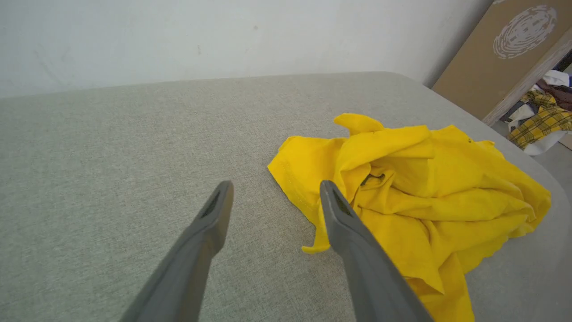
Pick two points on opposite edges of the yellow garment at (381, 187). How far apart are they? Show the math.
True size ≈ 24.1 cm
Edges: (287, 138), (497, 249)
Size in pixels = √((497 - 287)² + (249 - 138)²) = 238 px
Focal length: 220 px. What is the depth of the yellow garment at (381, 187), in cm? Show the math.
Depth = focal length · true size / size in pixels = 220 · 24.1 / 238 = 22.3 cm
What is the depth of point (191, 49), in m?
0.456
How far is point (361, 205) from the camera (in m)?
0.191
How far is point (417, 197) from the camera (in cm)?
19.1
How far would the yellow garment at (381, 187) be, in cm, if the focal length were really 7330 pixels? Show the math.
Depth = focal length · true size / size in pixels = 7330 · 24.1 / 238 = 742.2 cm
